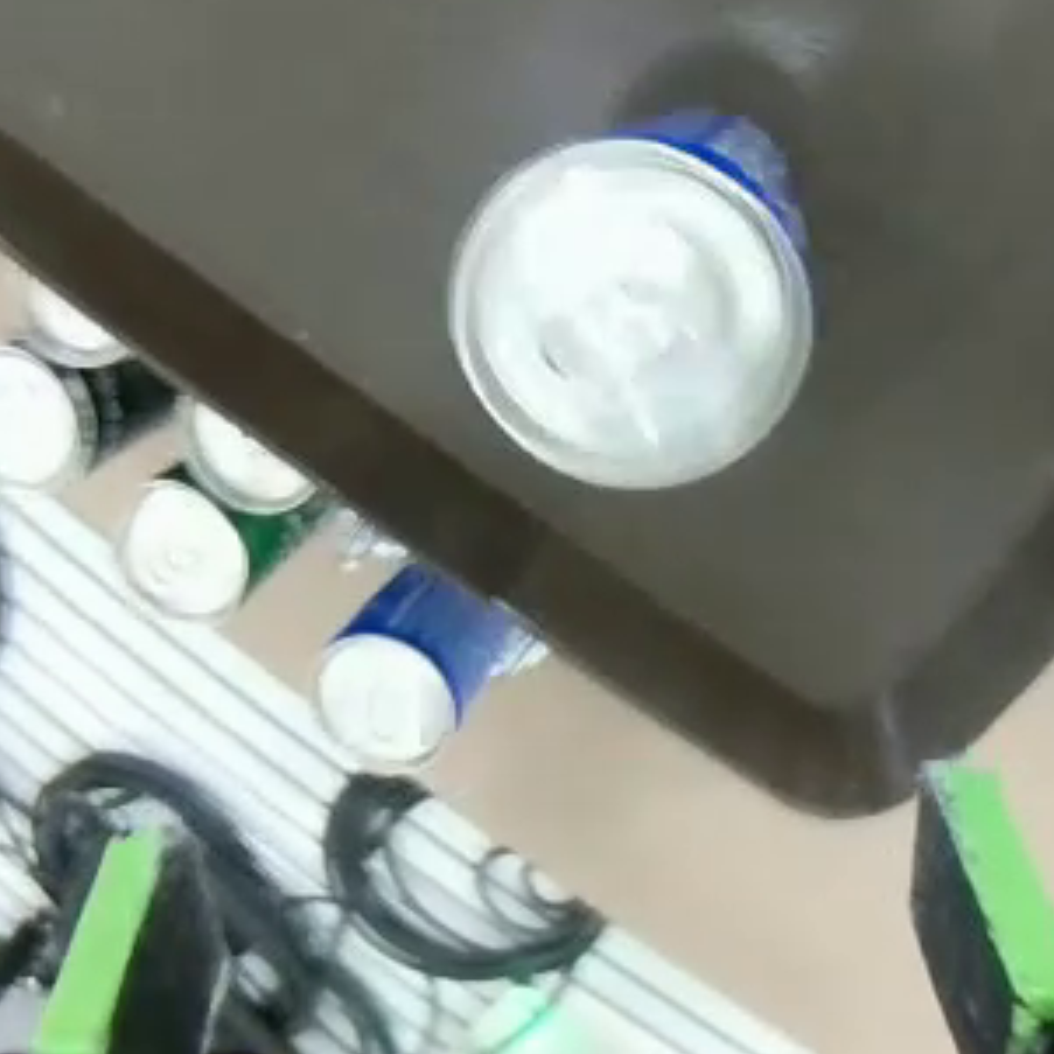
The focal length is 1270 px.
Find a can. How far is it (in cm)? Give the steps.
Position in the image: (404, 670)
Edge pixels: (358, 615), (464, 713)
Size in the image = sqrt((464 - 358)^2 + (713 - 615)^2) = 144 px
True size: about 4.7 cm
Distance = focal length * true size / size in the image = 1270 * 4.7 / 144 = 41.5 cm
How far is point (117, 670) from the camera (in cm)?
77.1
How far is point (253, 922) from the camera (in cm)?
77.6
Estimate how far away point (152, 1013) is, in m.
0.106
